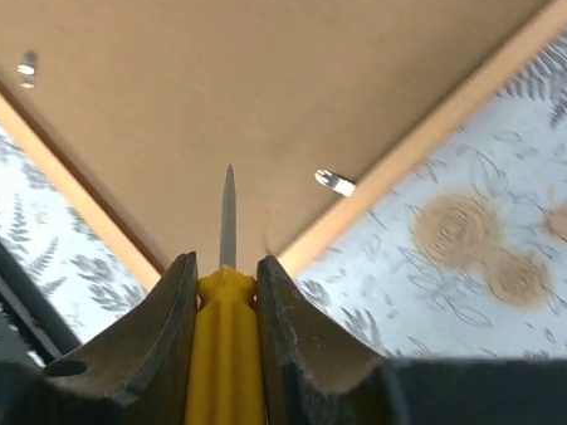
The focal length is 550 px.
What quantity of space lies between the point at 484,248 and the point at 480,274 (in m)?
0.01

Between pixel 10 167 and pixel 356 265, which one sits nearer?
pixel 356 265

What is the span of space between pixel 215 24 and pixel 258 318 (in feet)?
0.79

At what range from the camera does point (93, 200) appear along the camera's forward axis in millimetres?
332

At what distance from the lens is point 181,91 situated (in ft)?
1.05

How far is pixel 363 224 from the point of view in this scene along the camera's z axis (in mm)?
320

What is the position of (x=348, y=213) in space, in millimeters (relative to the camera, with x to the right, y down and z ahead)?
(35, 0, 305)

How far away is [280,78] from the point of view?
0.31 meters

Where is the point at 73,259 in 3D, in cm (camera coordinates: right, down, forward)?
(-14.3, 3.2, 35.9)

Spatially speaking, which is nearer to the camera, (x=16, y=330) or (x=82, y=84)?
(x=82, y=84)

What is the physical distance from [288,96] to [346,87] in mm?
33

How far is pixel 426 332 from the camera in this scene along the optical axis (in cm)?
32.1

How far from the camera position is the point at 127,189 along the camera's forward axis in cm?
33.5

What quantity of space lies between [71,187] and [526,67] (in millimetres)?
271

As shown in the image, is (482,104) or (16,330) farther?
(16,330)

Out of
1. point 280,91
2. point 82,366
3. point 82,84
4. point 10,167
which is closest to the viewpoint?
point 82,366

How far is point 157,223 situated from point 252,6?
5.54 inches

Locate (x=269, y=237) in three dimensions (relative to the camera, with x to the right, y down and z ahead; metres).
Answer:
(-0.009, 0.014, 0.322)

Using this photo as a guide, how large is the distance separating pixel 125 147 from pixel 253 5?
11.6 centimetres

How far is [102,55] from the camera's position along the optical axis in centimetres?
32.8

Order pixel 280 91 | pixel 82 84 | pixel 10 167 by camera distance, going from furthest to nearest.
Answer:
pixel 10 167 > pixel 82 84 > pixel 280 91

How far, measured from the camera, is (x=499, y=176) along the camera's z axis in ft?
0.99

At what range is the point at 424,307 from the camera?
31.9 cm
